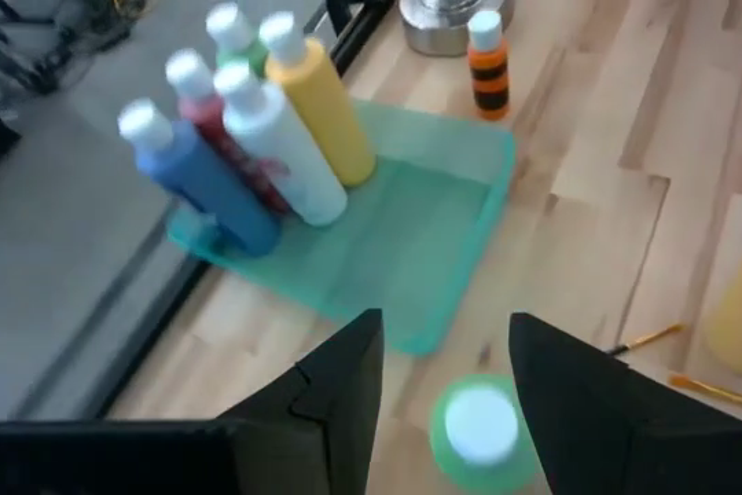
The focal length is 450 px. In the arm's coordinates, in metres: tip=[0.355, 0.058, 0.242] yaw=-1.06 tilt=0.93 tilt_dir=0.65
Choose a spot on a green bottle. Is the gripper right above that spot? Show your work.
Green bottle: at (481, 429)
Spot straight below the gripper: (467, 400)
Error right in the image ≈ 0.004 m
Error up in the image ≈ -0.011 m
Image right, in the arm's axes = (cos(yaw), sin(yaw)) = (cos(-1.06), sin(-1.06)) = (0.489, -0.872)
Image up, in the arm's axes = (-sin(yaw), cos(yaw)) = (0.872, 0.489)
Move = error right × image right + error up × image up = 0.004 × (0.489, -0.872) + (-0.011) × (0.872, 0.489) = (-0.008, -0.009) m
Target = tip + move = (0.355, 0.058) + (-0.008, -0.009) = (0.347, 0.049) m
Length of the move = √((-0.008)² + (-0.009)²) = 0.012 m
Lined up (within 0.02 m)? 0.012 < 0.02, so yes
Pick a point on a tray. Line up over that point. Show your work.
Tray: at (436, 255)
Spot straight below the gripper: (467, 400)
Error right in the image ≈ -0.026 m
Error up in the image ≈ 0.160 m
Image right, in the arm's axes = (cos(yaw), sin(yaw)) = (cos(-1.06), sin(-1.06)) = (0.489, -0.872)
Image up, in the arm's axes = (-sin(yaw), cos(yaw)) = (0.872, 0.489)
Move = error right × image right + error up × image up = -0.026 × (0.489, -0.872) + 0.160 × (0.872, 0.489) = (0.127, 0.101) m
Target = tip + move = (0.355, 0.058) + (0.127, 0.101) = (0.482, 0.159) m
Length of the move = √(0.127² + 0.101²) = 0.162 m
Already lined up (within 0.02 m)? 0.162 ≥ 0.02, so no
